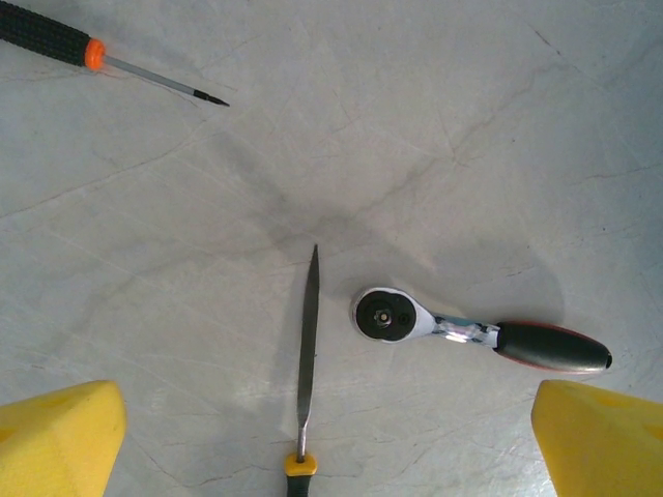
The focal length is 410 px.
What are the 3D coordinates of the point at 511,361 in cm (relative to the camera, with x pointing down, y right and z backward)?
(6.3, 10.4, -22.8)

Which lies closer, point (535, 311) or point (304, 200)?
point (304, 200)

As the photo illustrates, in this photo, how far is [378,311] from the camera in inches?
7.32

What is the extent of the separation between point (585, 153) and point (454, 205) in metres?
0.075

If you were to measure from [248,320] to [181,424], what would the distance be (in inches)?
2.52

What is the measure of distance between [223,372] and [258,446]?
0.156 ft

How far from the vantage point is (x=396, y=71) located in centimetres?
18.1

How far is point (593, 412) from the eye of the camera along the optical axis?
74 mm

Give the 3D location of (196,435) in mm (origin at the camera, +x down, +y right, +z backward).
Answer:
(94, -66, -205)

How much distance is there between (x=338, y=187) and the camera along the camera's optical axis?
0.189m

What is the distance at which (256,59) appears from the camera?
170 mm

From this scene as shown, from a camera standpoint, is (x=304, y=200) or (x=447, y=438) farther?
(x=447, y=438)

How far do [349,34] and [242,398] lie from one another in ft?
0.584

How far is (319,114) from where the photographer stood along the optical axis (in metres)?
0.180

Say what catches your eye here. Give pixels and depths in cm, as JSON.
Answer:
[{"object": "red-handled wrench", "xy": [471, 333], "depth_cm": 21.6}, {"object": "yellow-collared driver", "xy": [309, 341], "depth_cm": 20.3}]

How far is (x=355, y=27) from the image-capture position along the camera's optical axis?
0.174 meters

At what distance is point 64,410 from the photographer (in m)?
0.075
